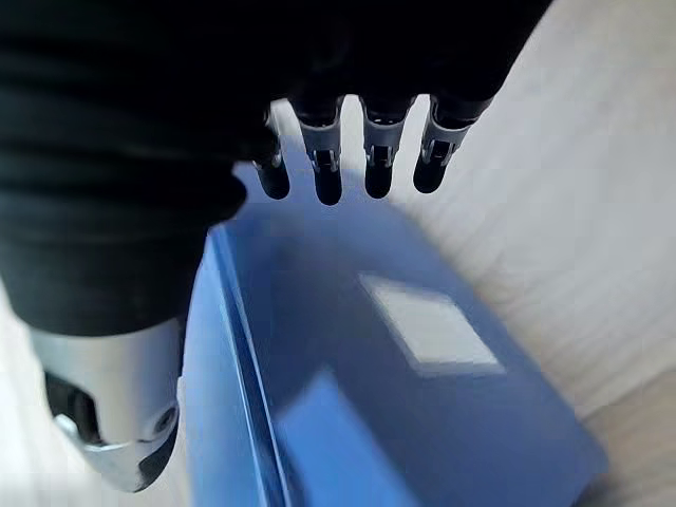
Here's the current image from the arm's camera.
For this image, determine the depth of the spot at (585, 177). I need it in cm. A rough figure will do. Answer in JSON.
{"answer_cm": 31}
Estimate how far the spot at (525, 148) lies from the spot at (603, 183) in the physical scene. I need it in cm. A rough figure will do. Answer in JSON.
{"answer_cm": 8}
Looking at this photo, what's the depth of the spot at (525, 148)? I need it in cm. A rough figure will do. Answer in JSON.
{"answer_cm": 34}
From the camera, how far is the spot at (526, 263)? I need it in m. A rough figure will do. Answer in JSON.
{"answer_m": 0.34}
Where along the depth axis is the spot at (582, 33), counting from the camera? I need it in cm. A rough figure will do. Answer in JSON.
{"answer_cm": 31}
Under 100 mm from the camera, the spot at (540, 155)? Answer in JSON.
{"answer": false}
